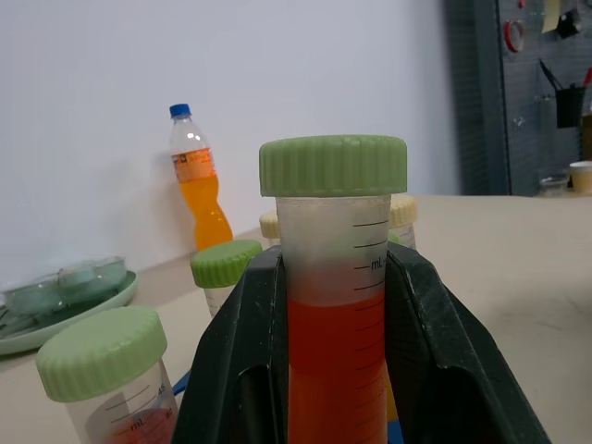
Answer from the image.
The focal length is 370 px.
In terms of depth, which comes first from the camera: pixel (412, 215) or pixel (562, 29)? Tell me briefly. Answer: Pixel (412, 215) is closest.
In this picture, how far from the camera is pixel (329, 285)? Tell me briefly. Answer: It's 3.1 inches away.
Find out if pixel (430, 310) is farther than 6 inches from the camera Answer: no
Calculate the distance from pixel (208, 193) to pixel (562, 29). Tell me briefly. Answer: Around 48.8 inches.
